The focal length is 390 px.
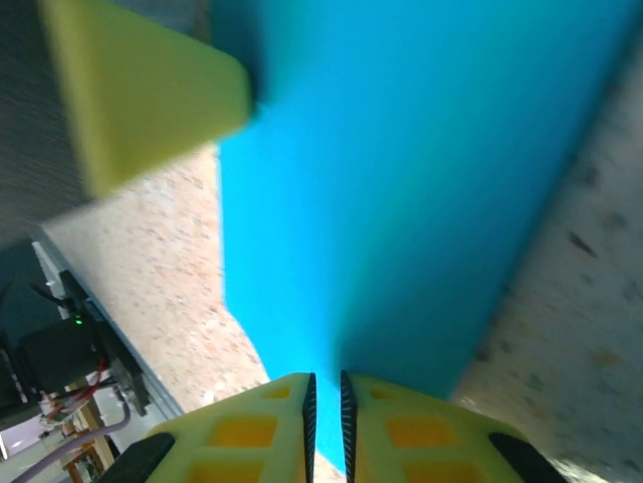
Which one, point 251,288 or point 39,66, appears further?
point 251,288

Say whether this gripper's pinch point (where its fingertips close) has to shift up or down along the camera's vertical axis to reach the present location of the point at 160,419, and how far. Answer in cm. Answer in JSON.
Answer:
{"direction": "down", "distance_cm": 12.3}

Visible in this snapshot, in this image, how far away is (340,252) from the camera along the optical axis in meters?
0.095

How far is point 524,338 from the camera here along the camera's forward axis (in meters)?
0.070

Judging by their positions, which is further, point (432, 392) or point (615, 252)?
point (432, 392)

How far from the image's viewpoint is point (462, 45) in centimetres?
6.0

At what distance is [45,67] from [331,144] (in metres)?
0.052

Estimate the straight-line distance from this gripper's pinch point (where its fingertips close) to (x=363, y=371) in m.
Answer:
0.015

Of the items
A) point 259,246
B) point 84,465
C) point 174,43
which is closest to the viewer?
point 174,43

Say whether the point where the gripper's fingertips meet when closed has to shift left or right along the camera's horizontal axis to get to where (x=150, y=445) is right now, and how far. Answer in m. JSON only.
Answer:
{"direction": "left", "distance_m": 0.028}

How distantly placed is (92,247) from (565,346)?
33.5 centimetres

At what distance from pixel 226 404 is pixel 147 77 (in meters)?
0.061

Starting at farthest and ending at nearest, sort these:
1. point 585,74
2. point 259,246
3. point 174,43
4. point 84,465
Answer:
1. point 84,465
2. point 259,246
3. point 174,43
4. point 585,74

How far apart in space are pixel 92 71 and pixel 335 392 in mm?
100

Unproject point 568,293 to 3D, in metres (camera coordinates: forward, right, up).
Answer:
(0.062, 0.039, -0.008)

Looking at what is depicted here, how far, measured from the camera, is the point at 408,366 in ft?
0.301

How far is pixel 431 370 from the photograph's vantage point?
8.7 cm

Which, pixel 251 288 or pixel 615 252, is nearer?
pixel 615 252

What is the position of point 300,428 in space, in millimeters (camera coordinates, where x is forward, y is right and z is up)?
(65, -4, -30)

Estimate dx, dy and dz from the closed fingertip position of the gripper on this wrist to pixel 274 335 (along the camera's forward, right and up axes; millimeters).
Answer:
(44, -18, 3)

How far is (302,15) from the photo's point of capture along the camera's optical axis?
80 millimetres

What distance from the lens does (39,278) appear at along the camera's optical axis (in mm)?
603

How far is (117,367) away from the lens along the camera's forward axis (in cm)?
37.7

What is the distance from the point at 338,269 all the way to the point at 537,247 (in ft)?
0.155

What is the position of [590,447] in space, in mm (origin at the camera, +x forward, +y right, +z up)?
(69, 47, -36)

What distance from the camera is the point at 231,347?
17.2 cm

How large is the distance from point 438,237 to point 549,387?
0.109 feet
